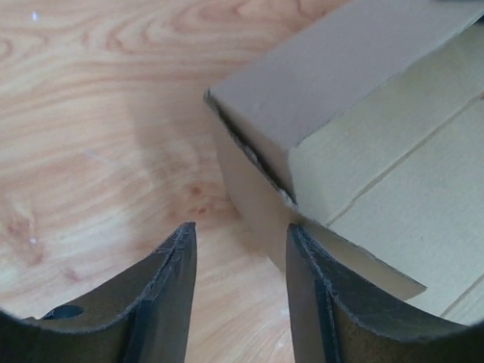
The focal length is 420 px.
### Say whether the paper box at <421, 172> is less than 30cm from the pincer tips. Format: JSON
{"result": true}

